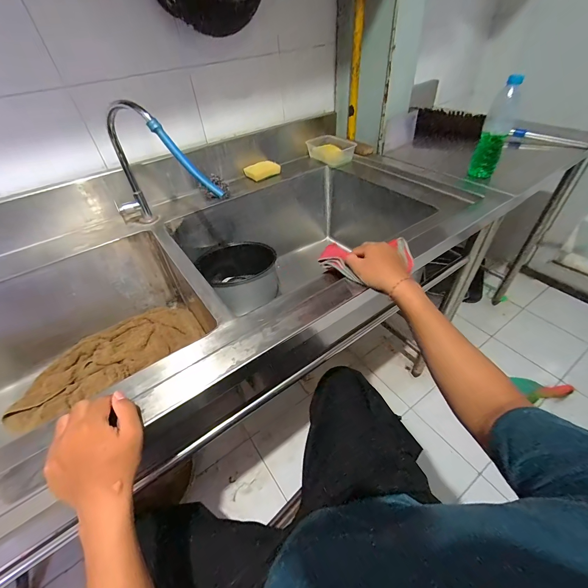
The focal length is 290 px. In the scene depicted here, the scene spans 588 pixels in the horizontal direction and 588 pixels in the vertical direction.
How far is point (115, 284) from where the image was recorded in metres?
0.82

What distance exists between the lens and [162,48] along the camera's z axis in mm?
753

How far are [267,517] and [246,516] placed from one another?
0.250 ft

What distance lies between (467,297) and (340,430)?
1.29 metres

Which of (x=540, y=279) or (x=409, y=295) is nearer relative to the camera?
(x=409, y=295)

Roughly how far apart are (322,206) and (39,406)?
1.05 meters

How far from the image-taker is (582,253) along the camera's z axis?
157.6cm

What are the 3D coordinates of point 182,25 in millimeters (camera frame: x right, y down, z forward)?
(-280, -676, 742)

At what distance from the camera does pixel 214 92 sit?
34.59 inches

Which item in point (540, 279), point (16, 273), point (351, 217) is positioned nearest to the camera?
point (16, 273)

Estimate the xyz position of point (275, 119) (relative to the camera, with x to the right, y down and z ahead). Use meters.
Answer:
(-0.066, -0.615, 1.038)

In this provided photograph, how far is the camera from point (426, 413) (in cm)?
124.5

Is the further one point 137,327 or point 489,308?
point 489,308

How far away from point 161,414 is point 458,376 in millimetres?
425

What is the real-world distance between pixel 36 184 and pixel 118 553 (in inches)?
34.26

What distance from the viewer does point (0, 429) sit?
75.6 centimetres

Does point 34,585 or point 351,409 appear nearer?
point 351,409

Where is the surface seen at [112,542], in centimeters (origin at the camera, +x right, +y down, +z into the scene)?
(-19.0, 26.0, 30.8)

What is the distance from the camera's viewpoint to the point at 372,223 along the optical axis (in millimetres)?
1093

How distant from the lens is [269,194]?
1.09 m

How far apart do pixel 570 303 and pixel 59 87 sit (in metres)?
2.38

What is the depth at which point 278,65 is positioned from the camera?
0.94 m

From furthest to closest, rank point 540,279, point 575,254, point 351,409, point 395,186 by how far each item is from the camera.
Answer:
point 540,279 > point 575,254 > point 395,186 > point 351,409
